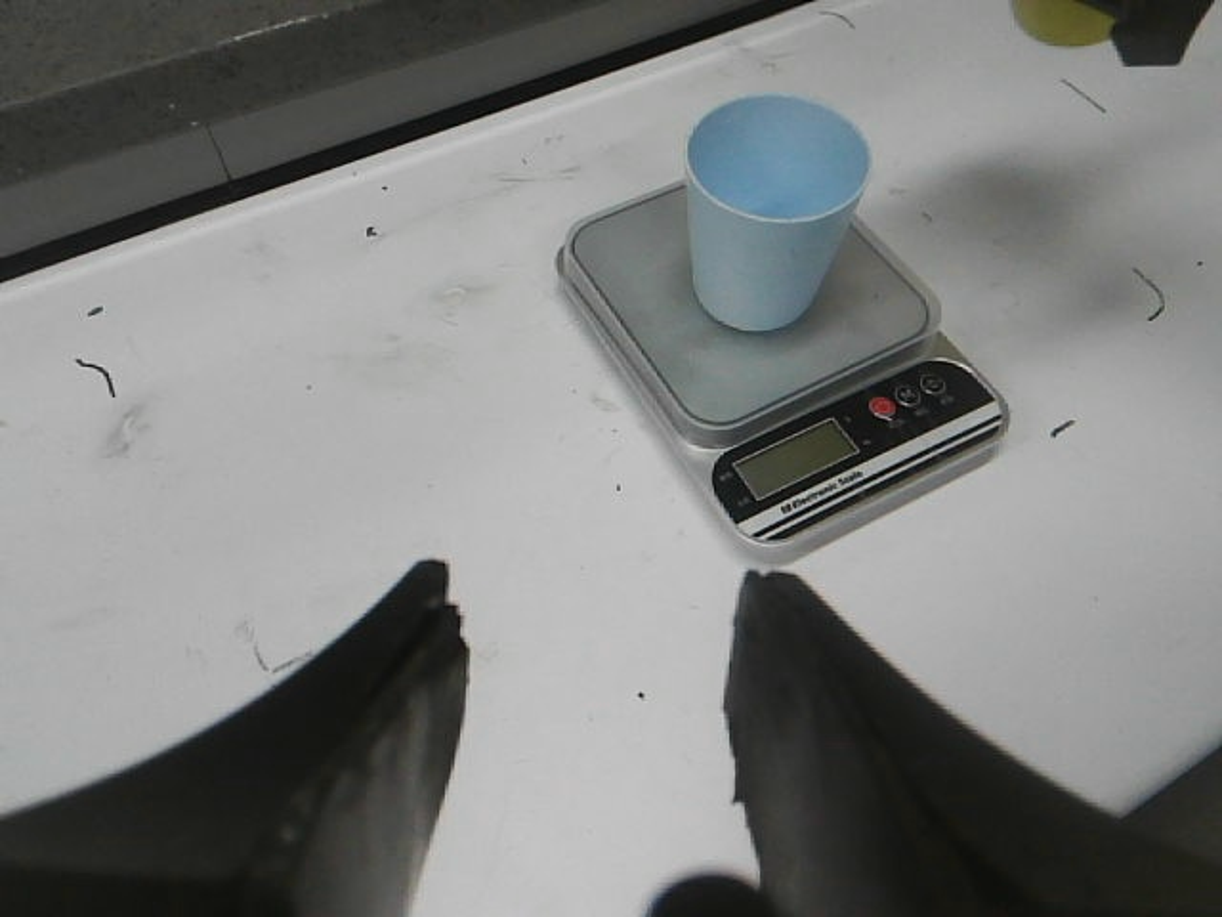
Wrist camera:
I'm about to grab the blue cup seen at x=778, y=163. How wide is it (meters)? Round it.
About 0.07 meters
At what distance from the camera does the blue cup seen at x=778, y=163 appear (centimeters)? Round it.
About 42 centimeters
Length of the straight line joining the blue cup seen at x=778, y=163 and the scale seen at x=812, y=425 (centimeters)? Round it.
About 12 centimeters
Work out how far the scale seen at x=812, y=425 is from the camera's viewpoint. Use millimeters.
About 424 millimeters
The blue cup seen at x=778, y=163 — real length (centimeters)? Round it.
About 10 centimeters
